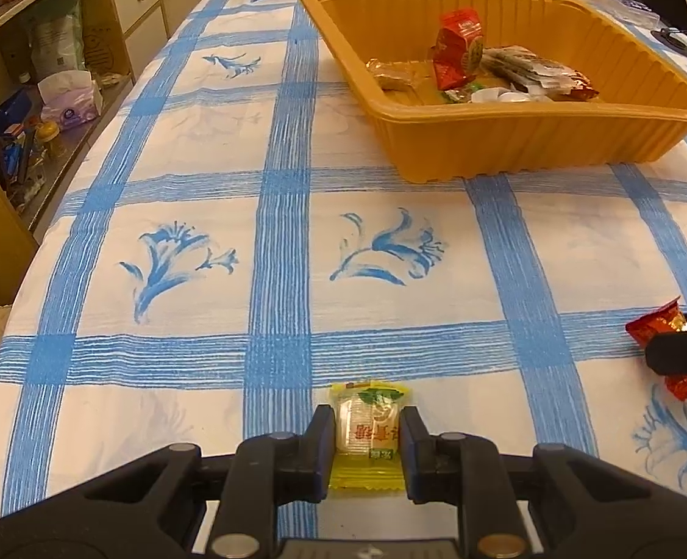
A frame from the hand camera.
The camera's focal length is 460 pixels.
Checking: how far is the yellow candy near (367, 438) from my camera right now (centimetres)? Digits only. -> 13.9
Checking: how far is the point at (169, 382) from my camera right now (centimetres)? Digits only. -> 18.5
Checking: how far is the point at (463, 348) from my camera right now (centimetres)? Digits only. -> 19.4
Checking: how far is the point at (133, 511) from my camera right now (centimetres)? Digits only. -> 6.4
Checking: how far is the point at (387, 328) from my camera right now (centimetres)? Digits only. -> 20.0
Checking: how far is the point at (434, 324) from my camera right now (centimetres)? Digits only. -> 20.1
